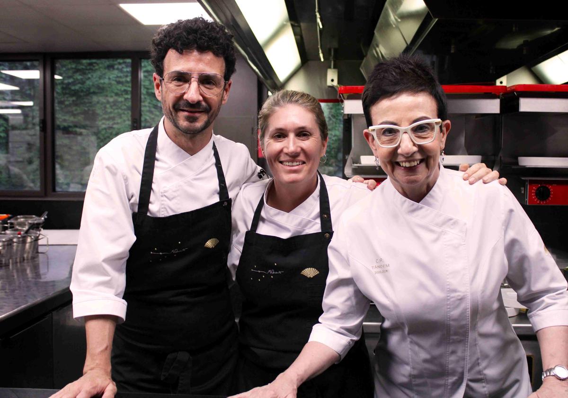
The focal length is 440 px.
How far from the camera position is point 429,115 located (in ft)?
3.47

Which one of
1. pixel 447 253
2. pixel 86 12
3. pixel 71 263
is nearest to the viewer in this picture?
pixel 447 253

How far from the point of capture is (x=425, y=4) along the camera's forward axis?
1.45 meters

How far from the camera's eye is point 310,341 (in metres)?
1.15

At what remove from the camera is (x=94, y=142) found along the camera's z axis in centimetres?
468

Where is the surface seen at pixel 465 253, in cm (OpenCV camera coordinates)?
(44, 13, 107)

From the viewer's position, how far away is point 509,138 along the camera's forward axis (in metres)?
2.22

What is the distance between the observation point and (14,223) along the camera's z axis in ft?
8.27

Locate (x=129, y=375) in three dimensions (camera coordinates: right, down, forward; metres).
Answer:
(-0.47, 0.54, 1.37)

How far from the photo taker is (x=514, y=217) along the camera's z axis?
1.09m

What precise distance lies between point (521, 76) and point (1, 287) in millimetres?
3474

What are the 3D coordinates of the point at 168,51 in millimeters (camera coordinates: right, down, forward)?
(-343, -439, 1324)

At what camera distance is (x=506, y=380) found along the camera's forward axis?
3.67 feet

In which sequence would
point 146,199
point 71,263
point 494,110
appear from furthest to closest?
point 71,263 > point 494,110 > point 146,199

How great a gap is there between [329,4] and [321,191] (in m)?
1.06

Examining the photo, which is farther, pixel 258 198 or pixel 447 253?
pixel 258 198

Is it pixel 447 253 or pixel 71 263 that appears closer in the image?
pixel 447 253

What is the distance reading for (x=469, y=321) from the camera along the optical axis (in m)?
1.06

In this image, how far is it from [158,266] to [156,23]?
9.27 ft

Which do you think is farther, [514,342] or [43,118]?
[43,118]

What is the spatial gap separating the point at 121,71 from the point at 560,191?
13.3ft

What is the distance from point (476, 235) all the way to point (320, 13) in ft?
5.02

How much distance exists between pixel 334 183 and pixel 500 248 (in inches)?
22.7
